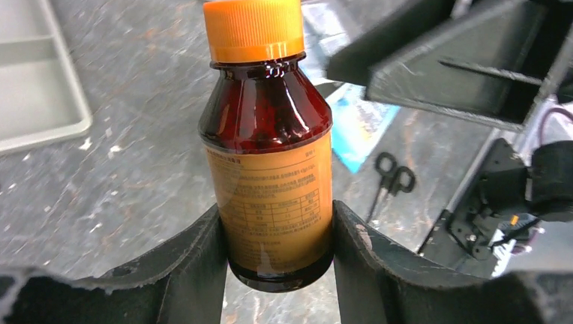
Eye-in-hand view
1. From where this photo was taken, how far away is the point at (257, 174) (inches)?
3.7 inches from the camera.
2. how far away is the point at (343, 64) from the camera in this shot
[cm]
19.4 centimetres or so.
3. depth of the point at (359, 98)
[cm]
40.2 centimetres, roughly.
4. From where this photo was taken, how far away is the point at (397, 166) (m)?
Close to 0.430 metres.
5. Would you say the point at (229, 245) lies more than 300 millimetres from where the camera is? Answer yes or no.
no
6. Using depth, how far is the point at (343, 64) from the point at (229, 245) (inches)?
roughly 5.1 inches
